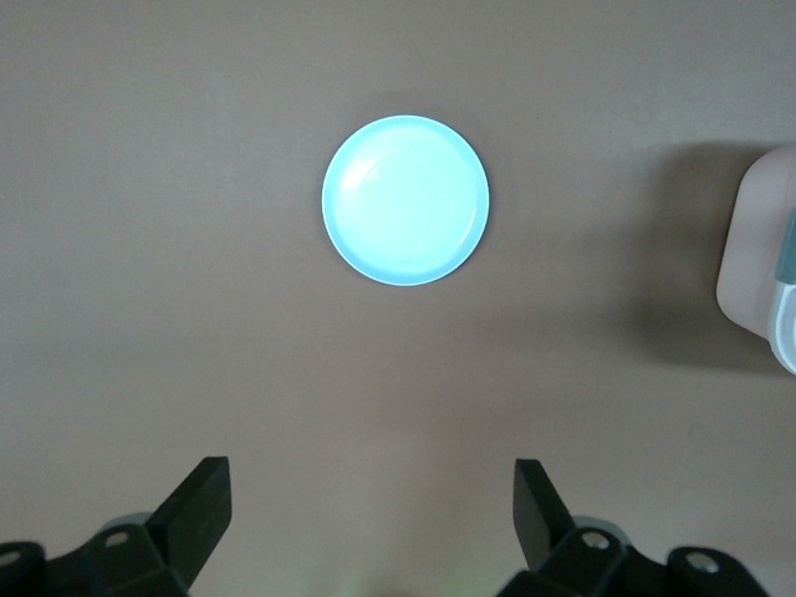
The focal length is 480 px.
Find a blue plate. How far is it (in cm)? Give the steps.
Location: (404, 202)
Opposite edges: (405, 116), (405, 285)
Size in pixels = 285 − 116 = 169 px
Actual size ≈ 18.5 cm
Distance = focal length × actual size ÷ size in pixels = 480 × 18.5 ÷ 169 = 52.5 cm
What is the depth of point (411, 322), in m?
0.583
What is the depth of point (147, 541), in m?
0.105
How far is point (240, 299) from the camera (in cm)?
58.9
